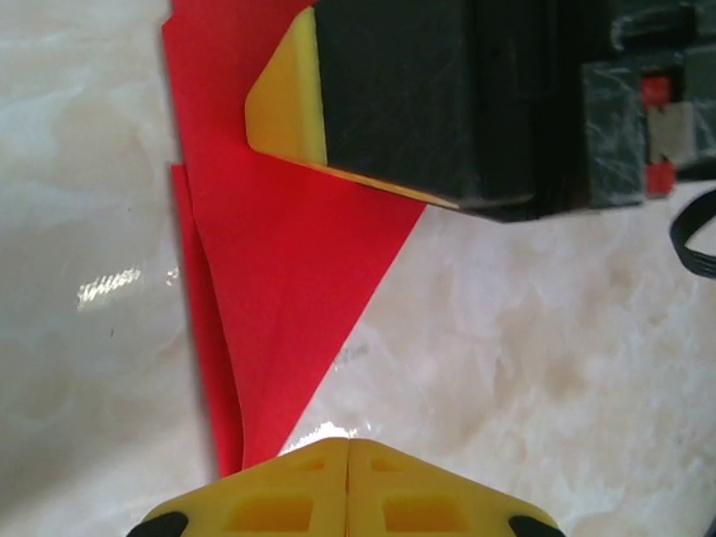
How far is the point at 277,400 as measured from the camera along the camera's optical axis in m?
0.14

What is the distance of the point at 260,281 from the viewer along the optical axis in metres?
0.14

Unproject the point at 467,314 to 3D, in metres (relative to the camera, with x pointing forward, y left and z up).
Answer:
(0.192, -0.042, -0.017)

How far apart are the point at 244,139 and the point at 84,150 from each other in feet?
0.14

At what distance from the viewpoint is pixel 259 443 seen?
140 millimetres

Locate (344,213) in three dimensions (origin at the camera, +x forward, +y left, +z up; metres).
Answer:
(0.161, 0.004, 0.017)

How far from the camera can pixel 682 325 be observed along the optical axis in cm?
29.7

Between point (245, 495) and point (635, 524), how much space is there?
265mm

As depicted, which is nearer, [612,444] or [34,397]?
[34,397]

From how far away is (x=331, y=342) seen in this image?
156 millimetres

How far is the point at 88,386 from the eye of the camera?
0.12 m

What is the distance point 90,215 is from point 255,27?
0.07 meters

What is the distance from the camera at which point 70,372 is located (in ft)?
0.37

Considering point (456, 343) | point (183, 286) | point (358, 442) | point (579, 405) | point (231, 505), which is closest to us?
point (231, 505)

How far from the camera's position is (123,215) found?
0.12 m

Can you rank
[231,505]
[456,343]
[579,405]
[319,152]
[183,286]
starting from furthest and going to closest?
[579,405] → [456,343] → [183,286] → [319,152] → [231,505]

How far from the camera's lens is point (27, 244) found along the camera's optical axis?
11.1 cm

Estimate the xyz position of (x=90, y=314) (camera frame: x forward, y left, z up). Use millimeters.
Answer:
(117, 64, -11)

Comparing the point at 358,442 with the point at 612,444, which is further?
the point at 612,444

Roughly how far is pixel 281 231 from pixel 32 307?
2.61 inches

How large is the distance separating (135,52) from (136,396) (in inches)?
3.44

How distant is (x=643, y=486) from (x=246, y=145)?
264 millimetres

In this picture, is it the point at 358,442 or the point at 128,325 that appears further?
the point at 128,325
